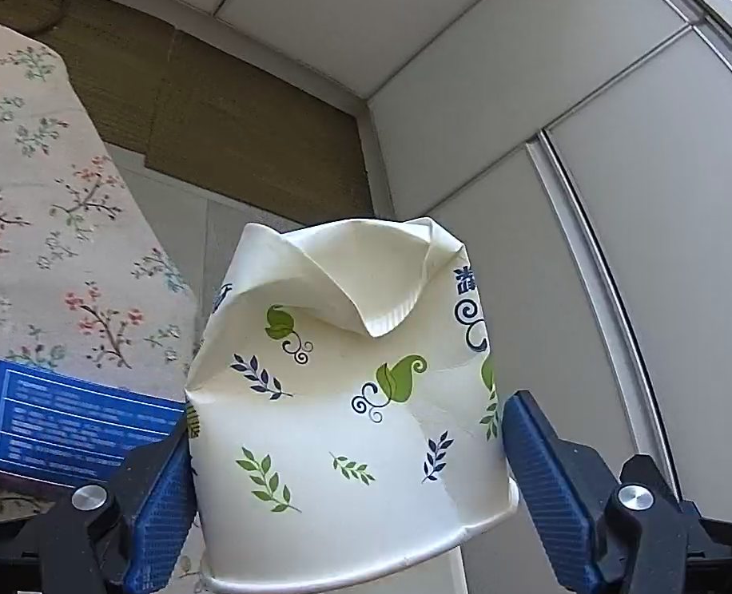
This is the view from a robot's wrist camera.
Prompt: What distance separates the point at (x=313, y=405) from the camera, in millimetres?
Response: Maybe 100 millimetres.

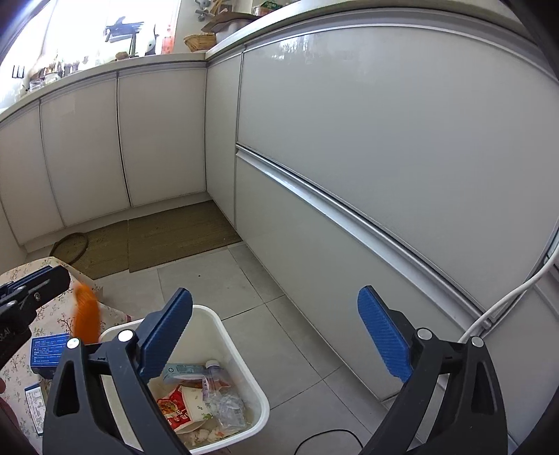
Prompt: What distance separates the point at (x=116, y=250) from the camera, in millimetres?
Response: Maybe 743 millimetres.

